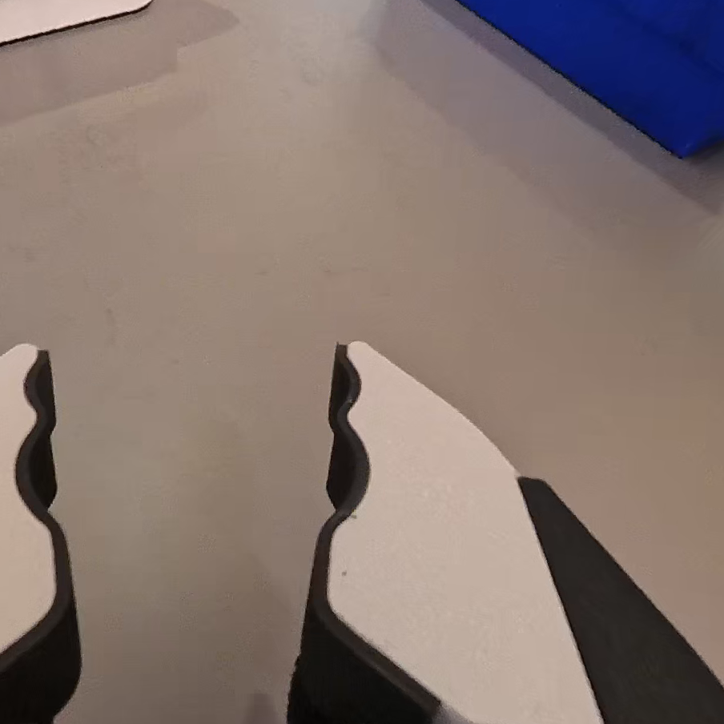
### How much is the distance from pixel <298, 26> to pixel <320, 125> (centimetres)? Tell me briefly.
Straight-line distance, pixel <298, 26> to pixel <320, 125>: 10.7 cm.

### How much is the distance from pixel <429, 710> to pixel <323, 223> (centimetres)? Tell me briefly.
Straight-line distance, pixel <429, 710> to pixel <323, 223>: 29.3 cm.

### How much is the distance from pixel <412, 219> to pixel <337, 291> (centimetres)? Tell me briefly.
Straight-line distance, pixel <412, 219> to pixel <337, 291>: 7.2 cm.

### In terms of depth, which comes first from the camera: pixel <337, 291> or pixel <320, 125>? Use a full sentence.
When pixel <337, 291> and pixel <320, 125> are compared by distance to the camera, the closer is pixel <337, 291>.

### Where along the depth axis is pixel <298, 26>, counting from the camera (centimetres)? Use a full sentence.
Relative to the camera, pixel <298, 26> sits at a depth of 44.5 cm.

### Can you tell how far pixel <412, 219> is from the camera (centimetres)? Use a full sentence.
The distance from the camera to pixel <412, 219> is 36.0 cm.

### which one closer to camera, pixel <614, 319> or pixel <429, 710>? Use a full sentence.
Of the two, pixel <614, 319> and pixel <429, 710>, the one nearest the camera is pixel <429, 710>.

